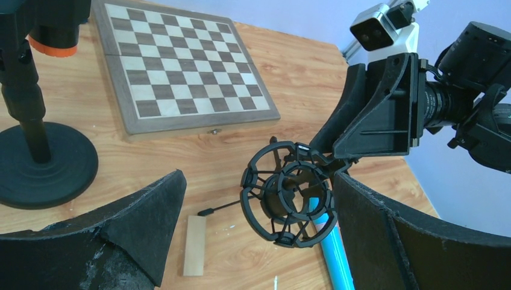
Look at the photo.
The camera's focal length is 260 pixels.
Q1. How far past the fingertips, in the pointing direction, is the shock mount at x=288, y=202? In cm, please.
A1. 2.3 cm.

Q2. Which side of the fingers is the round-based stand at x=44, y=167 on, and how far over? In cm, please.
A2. 24.6 cm to the left.

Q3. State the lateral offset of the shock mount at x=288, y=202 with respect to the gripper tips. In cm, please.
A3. 2.6 cm to the right.

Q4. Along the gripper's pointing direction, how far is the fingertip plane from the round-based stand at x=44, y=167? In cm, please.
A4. 8.7 cm.

